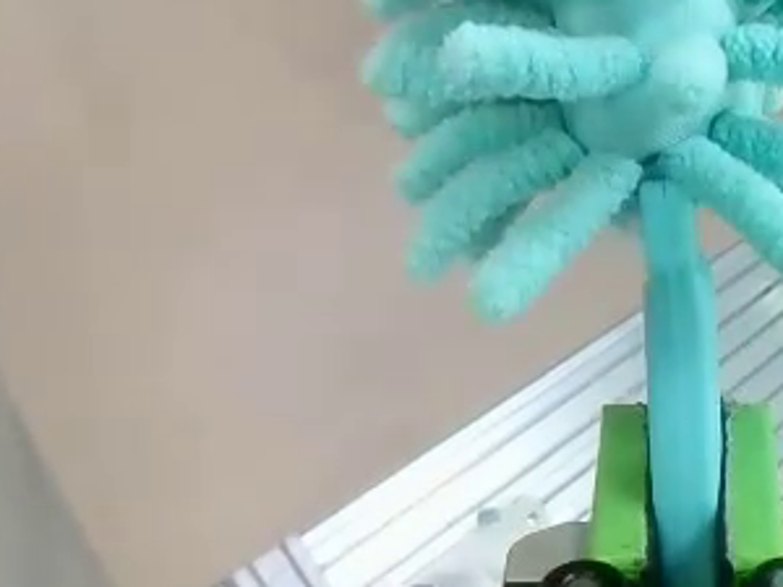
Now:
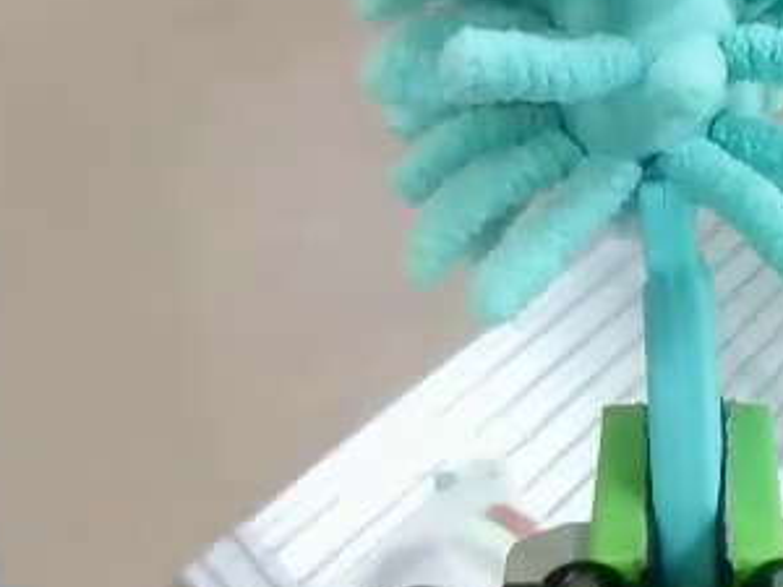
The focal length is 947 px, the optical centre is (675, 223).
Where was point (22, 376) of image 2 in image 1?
[116, 360]
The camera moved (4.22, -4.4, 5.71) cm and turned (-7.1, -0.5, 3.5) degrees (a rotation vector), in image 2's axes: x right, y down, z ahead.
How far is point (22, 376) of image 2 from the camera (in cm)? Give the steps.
Match in image 1: (116, 360)
Lens distortion: too large to triangulate
Depth by eye ≈ 41.5 cm
